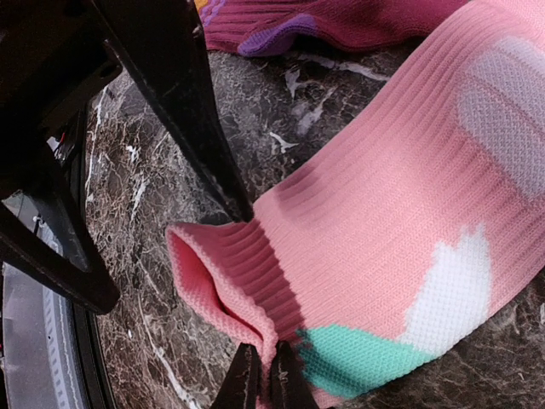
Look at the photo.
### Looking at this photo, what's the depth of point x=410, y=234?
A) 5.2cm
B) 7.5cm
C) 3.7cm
B) 7.5cm

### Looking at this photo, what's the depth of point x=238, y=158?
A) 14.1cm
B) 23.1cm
A) 14.1cm

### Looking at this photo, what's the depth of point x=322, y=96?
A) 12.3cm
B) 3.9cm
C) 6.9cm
A) 12.3cm

